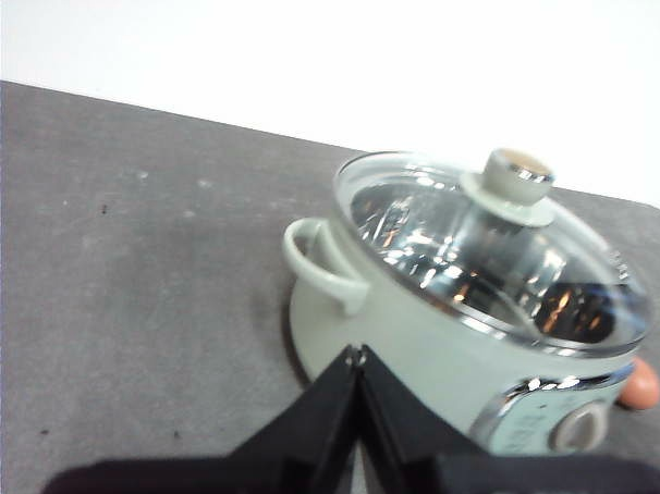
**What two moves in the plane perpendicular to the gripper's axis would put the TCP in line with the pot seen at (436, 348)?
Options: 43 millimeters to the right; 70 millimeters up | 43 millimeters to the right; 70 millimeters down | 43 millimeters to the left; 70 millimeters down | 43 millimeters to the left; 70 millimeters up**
43 millimeters to the right; 70 millimeters down

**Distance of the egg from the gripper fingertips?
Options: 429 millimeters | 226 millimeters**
429 millimeters

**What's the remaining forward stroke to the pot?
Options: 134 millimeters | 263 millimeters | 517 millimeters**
134 millimeters

